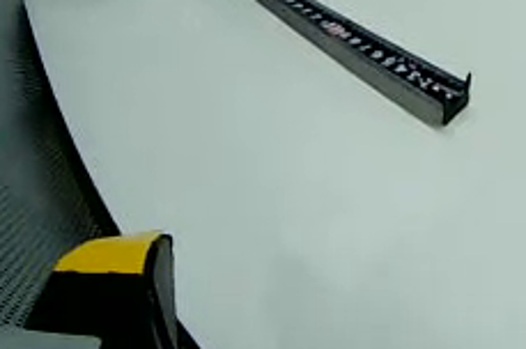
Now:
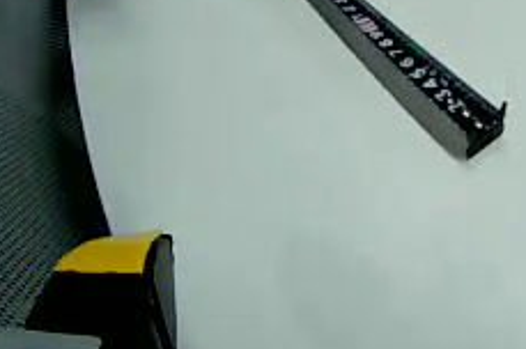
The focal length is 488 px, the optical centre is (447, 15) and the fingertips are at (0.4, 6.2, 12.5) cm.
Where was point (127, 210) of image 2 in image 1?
[134, 211]
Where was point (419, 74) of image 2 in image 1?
[389, 62]
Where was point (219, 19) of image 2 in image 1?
[193, 37]
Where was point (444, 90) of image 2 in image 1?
[414, 72]
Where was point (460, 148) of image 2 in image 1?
[436, 118]
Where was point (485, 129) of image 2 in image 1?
[455, 99]
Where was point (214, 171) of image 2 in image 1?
[214, 165]
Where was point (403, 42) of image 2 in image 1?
[370, 39]
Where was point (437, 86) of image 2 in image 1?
[407, 69]
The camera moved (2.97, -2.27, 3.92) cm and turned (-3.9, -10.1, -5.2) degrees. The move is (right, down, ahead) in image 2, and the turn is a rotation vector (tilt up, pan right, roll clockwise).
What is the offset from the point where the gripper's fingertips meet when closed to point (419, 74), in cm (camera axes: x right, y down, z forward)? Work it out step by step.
Match in image 1: (389, 62)
Lens distortion: small
With the camera's turn undone = (389, 62) rotated by (3.9, 10.1, 5.2) degrees = (473, 27)
Shift in x = 473 − 419 = 54 px
Pixels from centre = 473 − 447 = 26 px
Depth = (focal length × move right − pixels from centre × move ahead) / shift = (488 × 2.97 − 26 × 3.92) / 54 = (1449.36 − 101.92) / 54 = 1347.44 / 54 = 25.0 cm
Right of the camera = (x − centre x) × depth / focal length = (419 − 447) × 25.0 / 488 = -1.4 cm
Down from the camera = (y − centre y) × depth / focal length = (74 − 15) × 25.0 / 488 = 3.0 cm
Offset = (right, down, depth) − fingertips = (-1.4, 3.0, 25.0) − (0.4, 6.2, 12.5) = (-1.8, -3.2, 12.5) cm
Between the fingers? no
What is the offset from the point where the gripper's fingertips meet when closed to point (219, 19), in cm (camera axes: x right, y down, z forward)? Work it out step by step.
Match in image 1: (193, 37)
Lens distortion: too large to triangulate
Estimated depth ≈ 30.0 cm
Right of the camera ≈ -15.2 cm
Down from the camera ≈ 0.3 cm
Offset = (right, down, depth) − fingertips = (-15.2, 0.3, 30.0) − (0.4, 6.2, 12.5) = (-15.6, -5.9, 17.5) cm
Between the fingers? no
